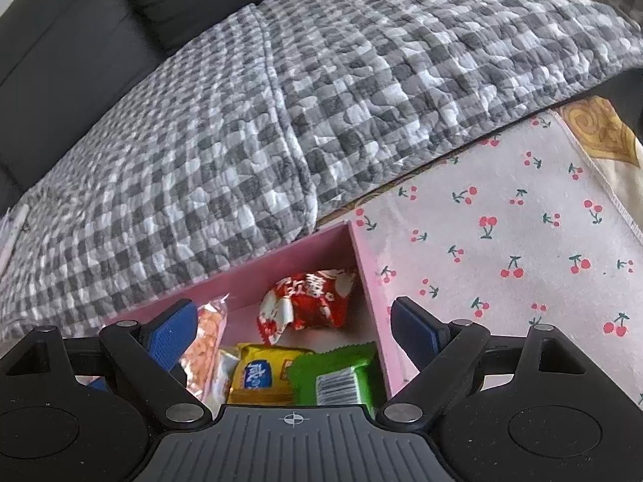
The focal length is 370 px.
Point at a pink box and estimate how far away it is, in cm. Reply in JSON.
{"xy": [337, 246], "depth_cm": 23.5}
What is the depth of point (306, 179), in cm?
26.9
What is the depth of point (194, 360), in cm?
21.8
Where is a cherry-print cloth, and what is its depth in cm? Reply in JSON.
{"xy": [512, 235], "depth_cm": 20.4}
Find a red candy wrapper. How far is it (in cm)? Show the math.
Pixel: (304, 300)
Opposite edges: (258, 316), (351, 292)
Size in pixels = √((351 − 258)² + (316 − 292)²) = 96 px
True size ≈ 6.3 cm
Depth = focal length × true size ÷ size in pixels = 370 × 6.3 ÷ 96 = 24.3 cm
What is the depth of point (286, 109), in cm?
29.3
